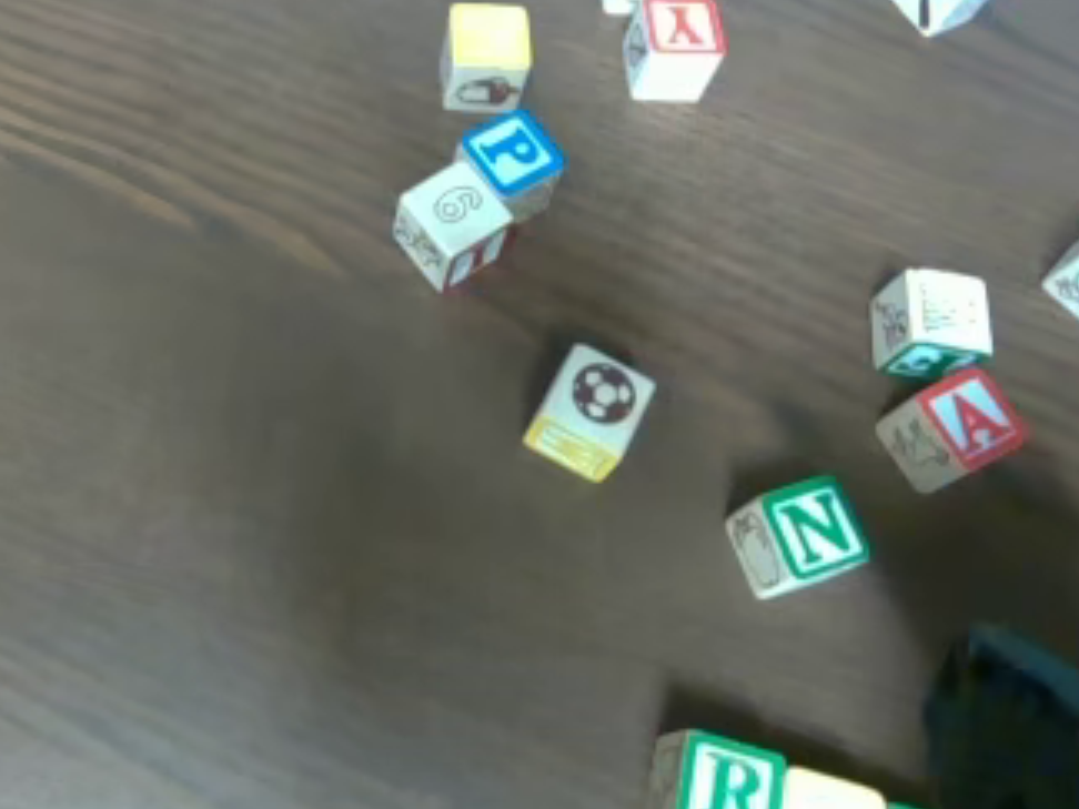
- For someone behind the camera facing the same way, is the pale block at (794, 527) on their right-hand side?
- Yes
- For the plain-sided block at (594, 407) to have a smaller x coordinate than the pale block at (794, 527), which way must the x-axis increase across the image: right or left?
- Right
